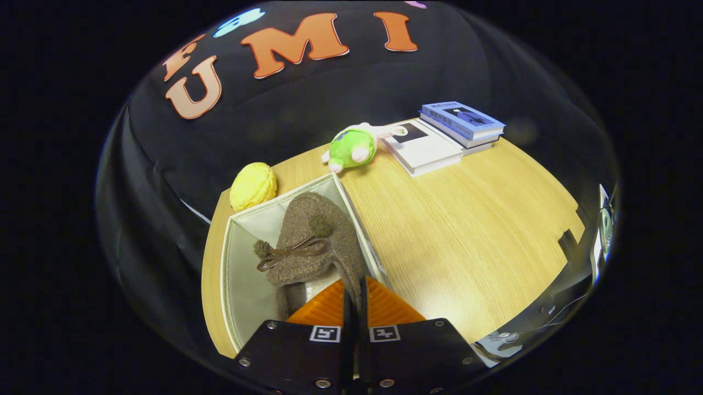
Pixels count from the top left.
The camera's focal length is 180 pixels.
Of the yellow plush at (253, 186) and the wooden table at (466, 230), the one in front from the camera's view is the wooden table.
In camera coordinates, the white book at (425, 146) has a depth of 44.8 cm.
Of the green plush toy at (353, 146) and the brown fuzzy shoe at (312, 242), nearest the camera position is the brown fuzzy shoe.
